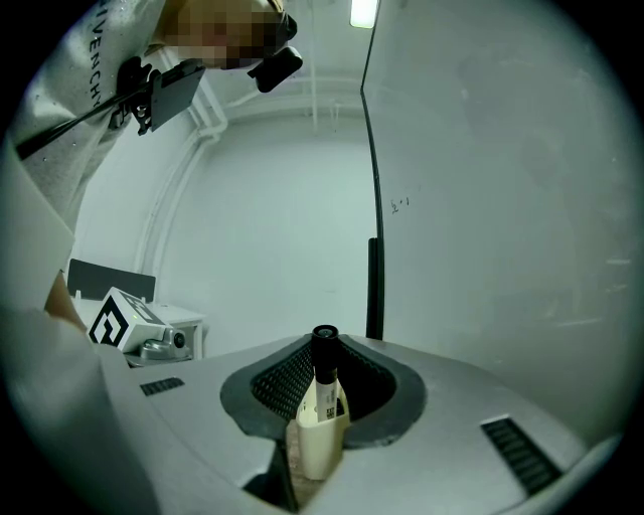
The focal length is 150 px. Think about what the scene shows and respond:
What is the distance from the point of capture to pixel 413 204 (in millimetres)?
155

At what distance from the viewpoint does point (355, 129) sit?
178.9 centimetres

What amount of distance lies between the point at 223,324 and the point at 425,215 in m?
1.709

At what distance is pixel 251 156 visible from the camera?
168.1 centimetres

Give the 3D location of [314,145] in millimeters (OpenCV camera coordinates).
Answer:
(-115, -1426, 1707)

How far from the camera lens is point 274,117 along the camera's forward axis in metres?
1.868

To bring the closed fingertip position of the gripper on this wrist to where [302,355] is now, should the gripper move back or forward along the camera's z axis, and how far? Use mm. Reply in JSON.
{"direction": "back", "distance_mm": 20}

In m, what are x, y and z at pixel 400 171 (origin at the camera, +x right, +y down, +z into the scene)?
(0.106, -0.115, 0.179)

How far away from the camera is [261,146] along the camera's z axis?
1719 mm

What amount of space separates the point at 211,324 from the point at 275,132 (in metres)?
2.565

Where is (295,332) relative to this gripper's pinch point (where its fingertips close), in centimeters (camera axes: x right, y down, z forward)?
(-24.2, 62.9, 114.7)

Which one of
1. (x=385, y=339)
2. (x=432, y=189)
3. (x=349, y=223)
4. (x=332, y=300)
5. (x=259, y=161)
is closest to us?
(x=432, y=189)

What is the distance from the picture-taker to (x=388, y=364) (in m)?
0.059

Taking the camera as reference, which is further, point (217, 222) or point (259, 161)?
point (259, 161)

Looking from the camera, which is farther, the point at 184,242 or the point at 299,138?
the point at 299,138

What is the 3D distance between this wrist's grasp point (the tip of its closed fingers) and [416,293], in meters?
0.110

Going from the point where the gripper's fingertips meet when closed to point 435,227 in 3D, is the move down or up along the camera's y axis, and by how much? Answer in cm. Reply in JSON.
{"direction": "up", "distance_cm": 7.9}

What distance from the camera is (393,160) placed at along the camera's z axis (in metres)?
0.199

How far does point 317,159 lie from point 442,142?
1885mm

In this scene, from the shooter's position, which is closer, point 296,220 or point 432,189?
point 432,189

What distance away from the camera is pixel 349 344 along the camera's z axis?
0.087 m

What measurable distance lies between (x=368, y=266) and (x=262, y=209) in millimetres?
1535

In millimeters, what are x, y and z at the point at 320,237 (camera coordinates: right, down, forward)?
(-28, -171, 1437)

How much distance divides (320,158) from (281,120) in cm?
112.5

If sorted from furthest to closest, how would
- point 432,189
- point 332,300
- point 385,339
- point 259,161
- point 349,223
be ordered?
point 259,161 > point 349,223 > point 332,300 > point 385,339 > point 432,189

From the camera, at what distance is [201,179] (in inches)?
63.86

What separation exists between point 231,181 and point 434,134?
6.868 ft
